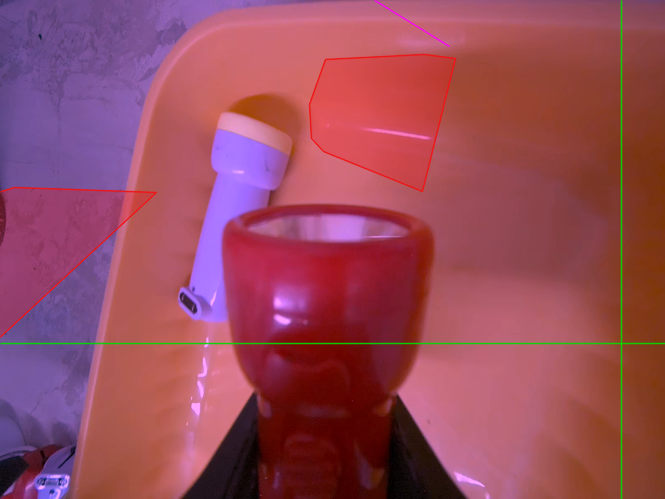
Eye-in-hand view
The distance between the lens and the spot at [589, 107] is 116 mm.
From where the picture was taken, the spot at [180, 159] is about 175 mm away.
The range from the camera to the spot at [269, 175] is 171 mm.
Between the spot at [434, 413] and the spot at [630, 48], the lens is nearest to the spot at [630, 48].
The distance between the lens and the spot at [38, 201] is 309 mm.
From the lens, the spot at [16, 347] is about 319 mm away.
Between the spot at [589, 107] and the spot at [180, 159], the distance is 209 mm.
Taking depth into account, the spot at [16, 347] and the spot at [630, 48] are 547 mm apart.
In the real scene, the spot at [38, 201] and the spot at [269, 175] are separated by 330 mm, point to point.
